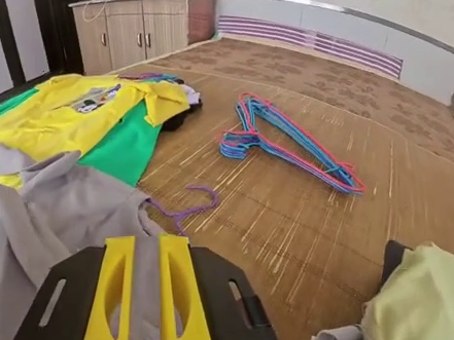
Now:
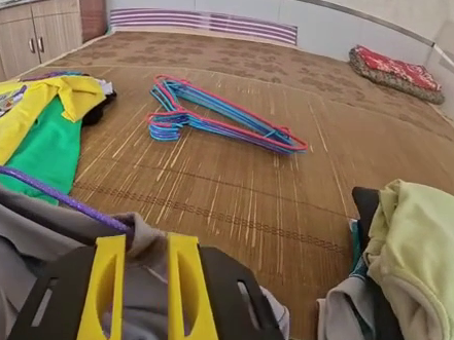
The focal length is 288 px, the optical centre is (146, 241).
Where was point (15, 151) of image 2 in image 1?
[95, 145]
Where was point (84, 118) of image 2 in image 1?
[164, 124]
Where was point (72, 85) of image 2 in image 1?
[158, 92]
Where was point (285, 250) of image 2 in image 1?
[303, 284]
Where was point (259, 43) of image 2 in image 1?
[362, 71]
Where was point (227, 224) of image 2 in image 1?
[257, 247]
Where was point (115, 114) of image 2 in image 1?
[195, 124]
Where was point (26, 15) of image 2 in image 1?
[136, 10]
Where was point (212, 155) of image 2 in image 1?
[269, 180]
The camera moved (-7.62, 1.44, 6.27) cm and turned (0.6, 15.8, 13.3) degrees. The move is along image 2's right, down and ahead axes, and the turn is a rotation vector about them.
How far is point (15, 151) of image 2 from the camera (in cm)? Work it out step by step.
In image 1: (95, 145)
Lens distortion: too large to triangulate
Estimated depth: about 56.1 cm
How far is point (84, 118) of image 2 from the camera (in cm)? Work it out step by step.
In image 1: (164, 124)
Lens distortion: too large to triangulate
Estimated depth: about 69.7 cm
